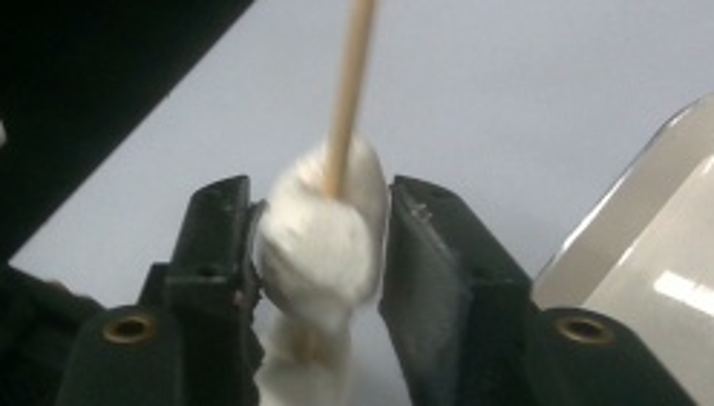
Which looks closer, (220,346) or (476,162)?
(220,346)

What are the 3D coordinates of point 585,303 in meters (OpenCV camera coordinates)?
(0.071, 0.032, 0.211)

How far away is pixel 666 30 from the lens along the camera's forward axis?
26.2 centimetres

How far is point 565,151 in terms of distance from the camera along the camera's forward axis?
25.1cm

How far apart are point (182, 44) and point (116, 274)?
0.486 meters

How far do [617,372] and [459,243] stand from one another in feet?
0.079

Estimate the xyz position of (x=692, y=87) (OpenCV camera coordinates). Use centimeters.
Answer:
(11.7, -4.1, 24.2)

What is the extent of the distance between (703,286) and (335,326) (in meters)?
0.152

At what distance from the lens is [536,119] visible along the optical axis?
0.875 ft

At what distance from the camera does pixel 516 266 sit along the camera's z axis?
0.261ft

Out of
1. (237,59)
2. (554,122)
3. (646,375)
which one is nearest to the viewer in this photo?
(646,375)

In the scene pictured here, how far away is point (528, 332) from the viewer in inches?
2.99

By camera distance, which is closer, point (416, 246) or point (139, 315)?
point (139, 315)

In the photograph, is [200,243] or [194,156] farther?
[194,156]

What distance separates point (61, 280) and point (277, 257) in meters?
0.335

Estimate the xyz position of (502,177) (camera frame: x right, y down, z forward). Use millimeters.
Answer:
(56, -10, 258)

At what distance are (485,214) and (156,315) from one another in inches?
7.66

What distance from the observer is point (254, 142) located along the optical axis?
0.353m

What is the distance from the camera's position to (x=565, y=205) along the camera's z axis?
9.36 inches

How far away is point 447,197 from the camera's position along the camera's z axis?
9.9 centimetres

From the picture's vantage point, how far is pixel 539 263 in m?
0.229

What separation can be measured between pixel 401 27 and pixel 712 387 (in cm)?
22.9

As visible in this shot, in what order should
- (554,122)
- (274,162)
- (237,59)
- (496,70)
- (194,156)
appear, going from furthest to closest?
(237,59) > (194,156) > (274,162) > (496,70) > (554,122)
